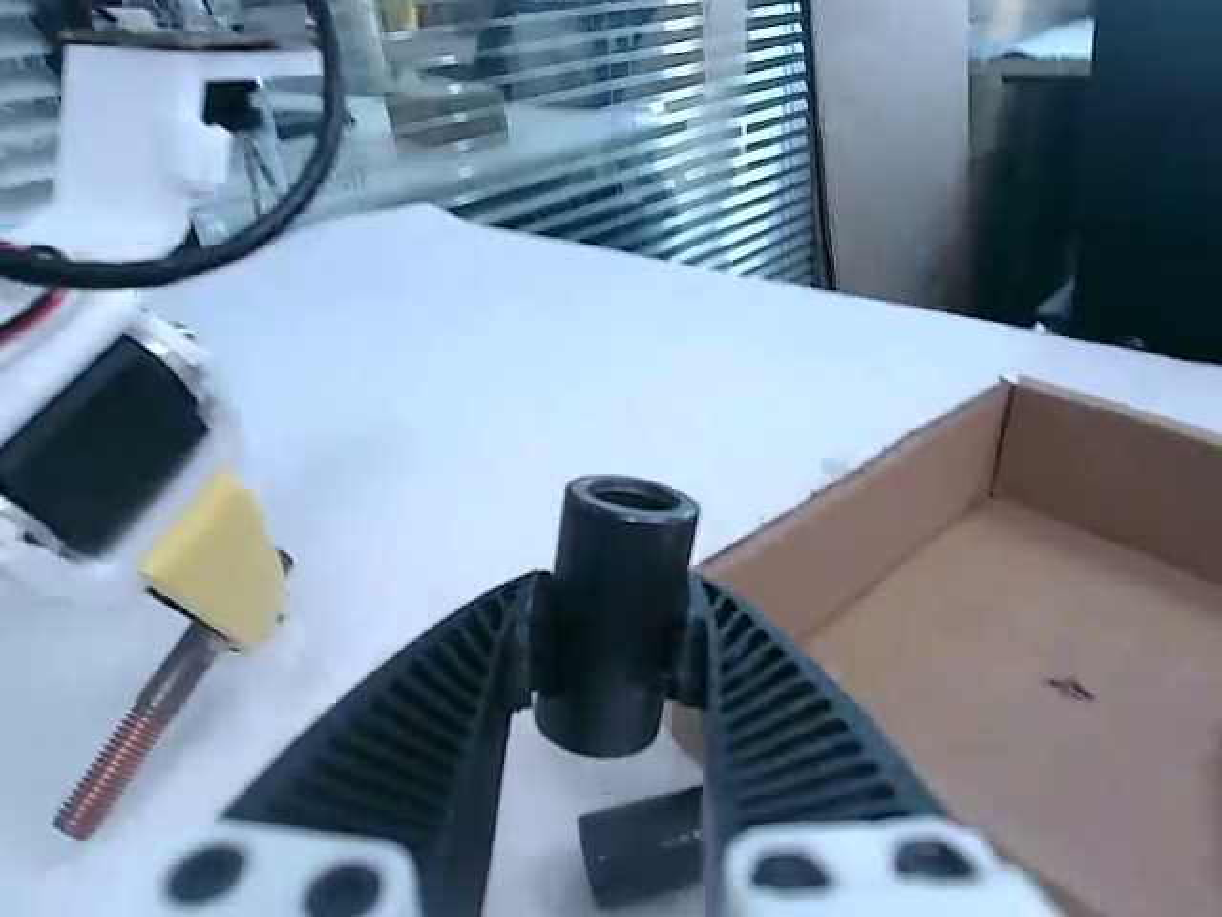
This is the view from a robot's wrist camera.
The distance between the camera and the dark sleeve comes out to 4in.
